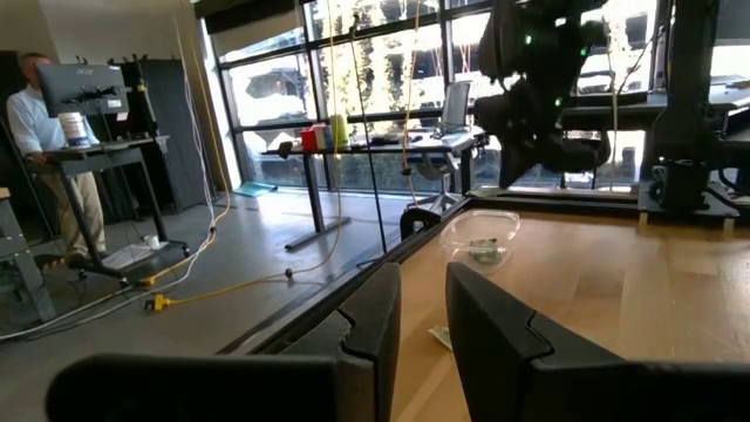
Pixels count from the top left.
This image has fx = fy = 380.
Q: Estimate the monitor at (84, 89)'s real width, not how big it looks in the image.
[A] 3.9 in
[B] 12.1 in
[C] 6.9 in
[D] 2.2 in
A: B
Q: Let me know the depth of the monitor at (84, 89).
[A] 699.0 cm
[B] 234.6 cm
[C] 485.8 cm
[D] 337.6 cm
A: B
